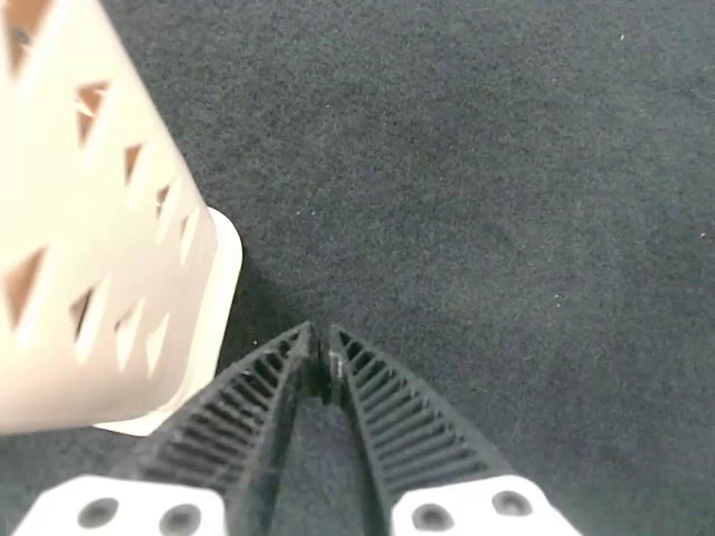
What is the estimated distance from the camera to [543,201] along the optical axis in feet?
0.59

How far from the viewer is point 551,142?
0.19 m

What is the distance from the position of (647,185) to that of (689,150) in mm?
25

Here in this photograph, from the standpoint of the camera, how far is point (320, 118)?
18.2cm

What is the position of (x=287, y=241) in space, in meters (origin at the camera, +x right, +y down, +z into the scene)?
(-0.026, -0.009, 0.168)

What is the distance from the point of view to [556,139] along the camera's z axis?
188 mm

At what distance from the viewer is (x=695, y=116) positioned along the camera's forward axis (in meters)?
0.20

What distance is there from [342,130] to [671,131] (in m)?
0.13

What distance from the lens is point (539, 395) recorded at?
161 mm

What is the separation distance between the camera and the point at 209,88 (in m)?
0.18

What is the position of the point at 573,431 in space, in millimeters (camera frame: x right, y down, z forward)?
(65, 51, 158)

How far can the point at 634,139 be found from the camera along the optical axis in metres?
0.19

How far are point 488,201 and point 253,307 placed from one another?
89 mm

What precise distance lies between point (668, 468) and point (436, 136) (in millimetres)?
133

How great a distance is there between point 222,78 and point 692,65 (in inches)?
7.28

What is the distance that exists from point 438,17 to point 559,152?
72 millimetres

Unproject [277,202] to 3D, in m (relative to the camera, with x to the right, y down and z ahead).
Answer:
(-0.030, -0.022, 0.172)

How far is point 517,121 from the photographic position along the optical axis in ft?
0.62
